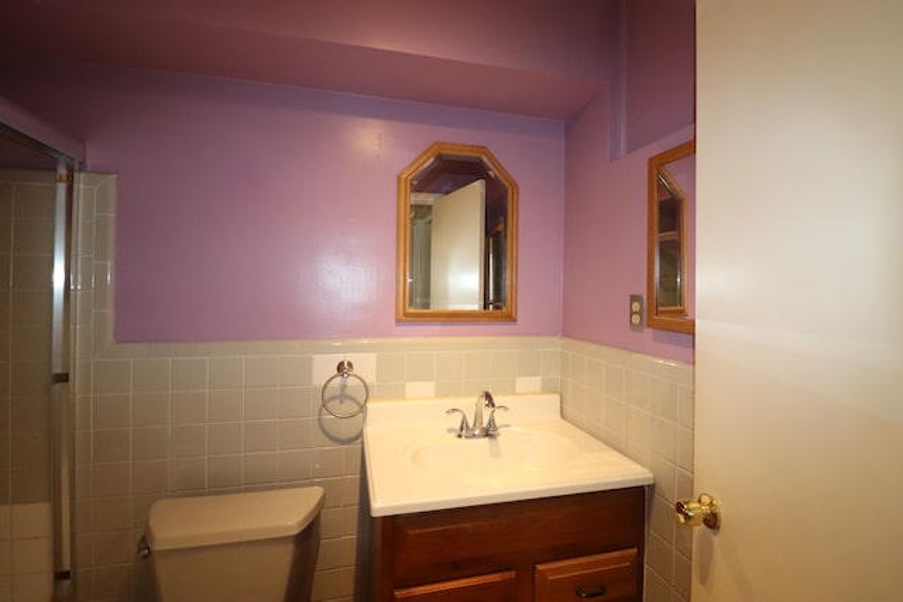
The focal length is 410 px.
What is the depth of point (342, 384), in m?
1.521
